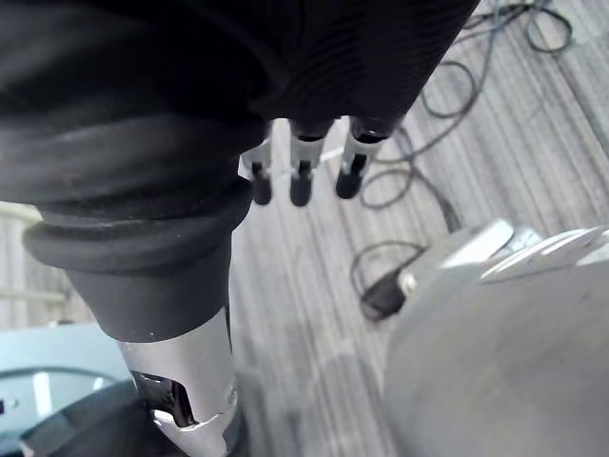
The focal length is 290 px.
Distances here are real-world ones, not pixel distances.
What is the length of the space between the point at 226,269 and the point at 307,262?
0.594 metres

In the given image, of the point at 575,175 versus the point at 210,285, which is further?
the point at 575,175

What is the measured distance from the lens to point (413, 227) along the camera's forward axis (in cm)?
58.4

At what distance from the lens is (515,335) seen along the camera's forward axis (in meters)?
0.132

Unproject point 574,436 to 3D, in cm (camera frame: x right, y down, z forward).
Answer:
(8.3, 5.9, 8.4)

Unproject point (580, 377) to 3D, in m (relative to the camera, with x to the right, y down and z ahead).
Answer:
(0.095, 0.047, 0.095)

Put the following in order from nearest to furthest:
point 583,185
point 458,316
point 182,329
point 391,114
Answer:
point 182,329
point 391,114
point 458,316
point 583,185

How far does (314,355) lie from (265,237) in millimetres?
295

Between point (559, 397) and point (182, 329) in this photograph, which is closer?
point (182, 329)

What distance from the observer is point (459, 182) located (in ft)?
1.845

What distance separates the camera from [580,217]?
1.585 ft

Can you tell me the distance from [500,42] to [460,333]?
2.167 ft

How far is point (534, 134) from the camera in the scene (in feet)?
1.711

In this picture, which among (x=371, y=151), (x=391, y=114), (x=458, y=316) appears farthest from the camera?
(x=458, y=316)

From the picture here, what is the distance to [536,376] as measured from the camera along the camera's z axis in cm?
10.8

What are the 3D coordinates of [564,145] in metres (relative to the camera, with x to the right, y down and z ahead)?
(0.469, -0.164, 0.501)

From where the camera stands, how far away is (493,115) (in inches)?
21.70

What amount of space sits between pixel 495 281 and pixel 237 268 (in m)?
0.624

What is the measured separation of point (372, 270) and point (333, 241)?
10.6 centimetres

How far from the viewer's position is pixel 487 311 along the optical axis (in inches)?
6.31

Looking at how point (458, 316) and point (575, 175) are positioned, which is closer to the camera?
point (458, 316)

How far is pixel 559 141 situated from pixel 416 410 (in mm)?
593

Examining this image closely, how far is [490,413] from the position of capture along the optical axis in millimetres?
113
